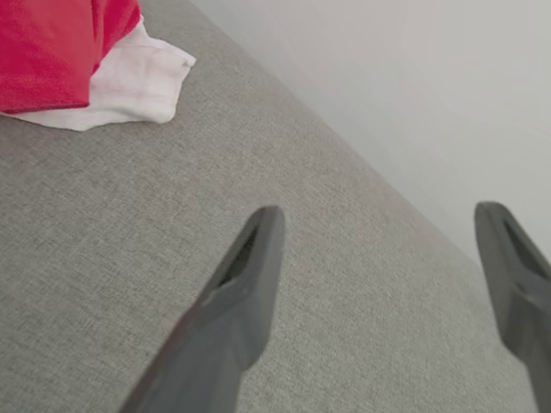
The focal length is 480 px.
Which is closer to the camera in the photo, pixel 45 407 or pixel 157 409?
pixel 157 409

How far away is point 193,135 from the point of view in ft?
0.980

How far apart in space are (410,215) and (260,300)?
32.4 centimetres

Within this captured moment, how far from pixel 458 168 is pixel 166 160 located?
1.530ft

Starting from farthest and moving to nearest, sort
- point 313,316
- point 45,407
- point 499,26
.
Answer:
point 499,26 > point 313,316 > point 45,407

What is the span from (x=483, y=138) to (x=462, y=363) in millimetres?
368

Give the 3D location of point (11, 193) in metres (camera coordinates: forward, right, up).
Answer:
(0.220, -0.105, 0.006)

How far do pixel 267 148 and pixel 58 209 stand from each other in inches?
5.49

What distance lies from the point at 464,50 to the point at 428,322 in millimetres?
351

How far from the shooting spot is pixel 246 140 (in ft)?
1.066

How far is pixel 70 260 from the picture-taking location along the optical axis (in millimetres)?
219

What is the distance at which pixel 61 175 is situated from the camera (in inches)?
9.32

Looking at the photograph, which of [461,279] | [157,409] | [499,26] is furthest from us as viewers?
[499,26]

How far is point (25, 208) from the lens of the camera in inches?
8.66

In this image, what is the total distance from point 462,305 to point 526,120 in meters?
0.330

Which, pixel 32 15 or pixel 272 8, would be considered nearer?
pixel 32 15

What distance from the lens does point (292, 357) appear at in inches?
9.72

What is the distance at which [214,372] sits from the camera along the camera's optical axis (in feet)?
0.244

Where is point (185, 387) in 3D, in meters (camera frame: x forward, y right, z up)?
(0.070, -0.011, -0.024)

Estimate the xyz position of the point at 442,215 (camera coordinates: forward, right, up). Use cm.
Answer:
(68.1, 24.2, -1.6)

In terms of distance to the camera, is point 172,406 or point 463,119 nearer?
point 172,406

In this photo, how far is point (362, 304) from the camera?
293mm

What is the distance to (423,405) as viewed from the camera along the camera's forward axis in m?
0.272
